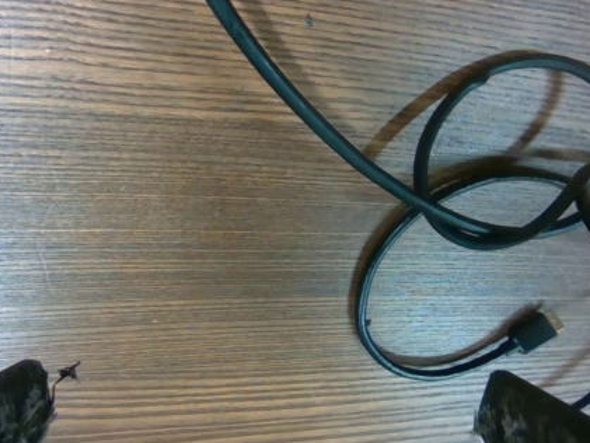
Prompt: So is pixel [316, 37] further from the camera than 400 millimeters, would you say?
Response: Nope

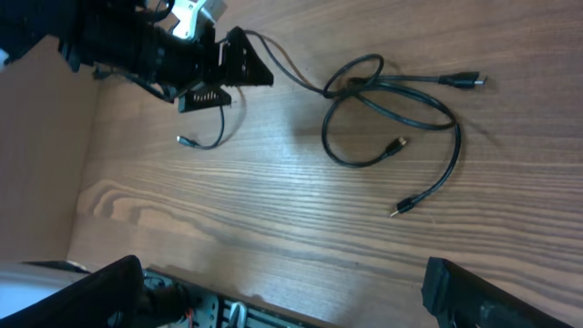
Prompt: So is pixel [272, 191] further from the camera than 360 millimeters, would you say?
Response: Yep

